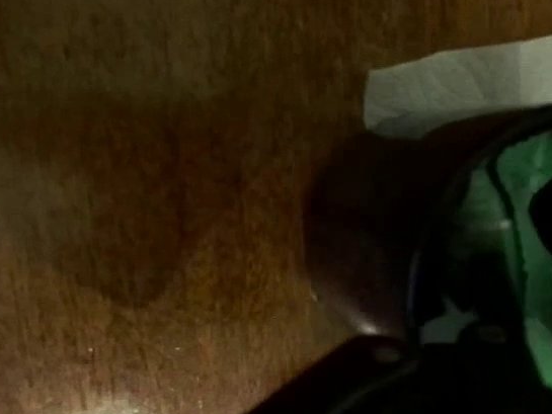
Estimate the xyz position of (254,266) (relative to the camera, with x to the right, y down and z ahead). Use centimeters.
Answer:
(-0.6, 1.9, 23.5)

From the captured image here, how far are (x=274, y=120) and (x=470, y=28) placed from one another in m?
0.072

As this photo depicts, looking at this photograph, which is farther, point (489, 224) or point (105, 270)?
point (105, 270)

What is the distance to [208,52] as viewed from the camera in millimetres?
225

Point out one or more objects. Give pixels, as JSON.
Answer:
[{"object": "black mug", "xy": [392, 223]}]

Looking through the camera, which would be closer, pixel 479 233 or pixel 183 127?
pixel 479 233

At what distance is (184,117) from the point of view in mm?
226

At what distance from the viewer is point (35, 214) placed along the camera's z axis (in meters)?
0.222

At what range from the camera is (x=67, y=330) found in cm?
22.7

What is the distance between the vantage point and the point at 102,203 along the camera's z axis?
22.4 cm

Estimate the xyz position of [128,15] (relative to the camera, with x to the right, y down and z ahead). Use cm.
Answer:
(-4.0, -5.4, 22.0)

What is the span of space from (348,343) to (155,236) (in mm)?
117

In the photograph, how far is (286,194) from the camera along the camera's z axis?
9.22 inches

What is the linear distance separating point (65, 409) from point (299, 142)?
0.344 ft

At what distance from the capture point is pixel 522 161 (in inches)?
6.65

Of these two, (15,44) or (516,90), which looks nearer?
(15,44)

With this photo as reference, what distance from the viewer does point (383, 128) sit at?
22.3cm

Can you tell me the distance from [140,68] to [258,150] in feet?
0.134
